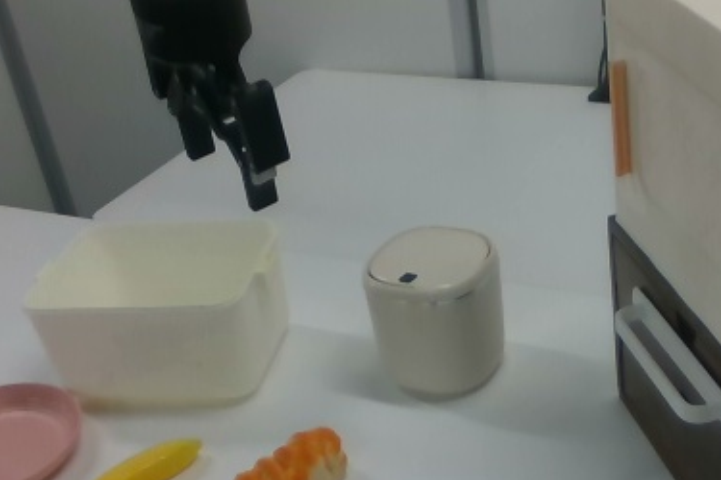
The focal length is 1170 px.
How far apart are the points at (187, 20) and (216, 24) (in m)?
0.02
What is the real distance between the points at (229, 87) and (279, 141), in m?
0.05
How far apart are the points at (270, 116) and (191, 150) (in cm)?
13.5
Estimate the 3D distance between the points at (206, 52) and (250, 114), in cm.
4.9
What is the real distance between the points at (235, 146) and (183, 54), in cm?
7.2
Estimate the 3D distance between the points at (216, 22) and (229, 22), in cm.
1.1
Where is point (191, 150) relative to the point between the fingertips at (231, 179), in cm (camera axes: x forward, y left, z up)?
1.7, 3.4, 2.4
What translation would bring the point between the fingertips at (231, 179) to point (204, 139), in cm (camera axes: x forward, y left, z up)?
2.0, 2.4, 3.4
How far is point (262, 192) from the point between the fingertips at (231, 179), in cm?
5.9
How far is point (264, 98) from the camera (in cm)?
77.3
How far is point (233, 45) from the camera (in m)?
0.78
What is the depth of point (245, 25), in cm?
78.2
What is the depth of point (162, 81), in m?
0.87
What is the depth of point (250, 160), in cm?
79.5
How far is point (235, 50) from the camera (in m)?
0.78
